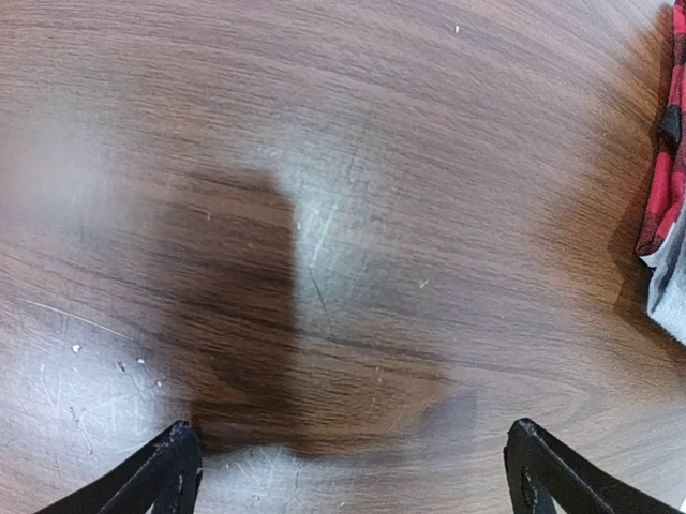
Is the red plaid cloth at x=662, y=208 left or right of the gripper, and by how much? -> 5.6 inches to the right.
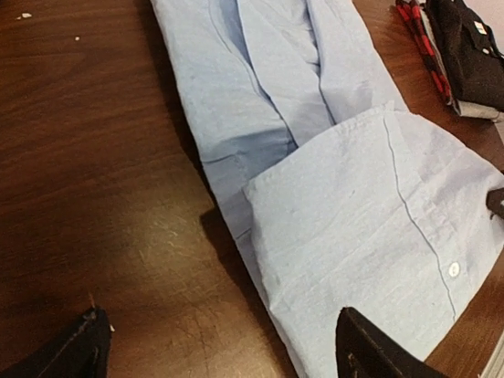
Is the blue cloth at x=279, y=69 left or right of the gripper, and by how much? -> 1.8 inches to the right.
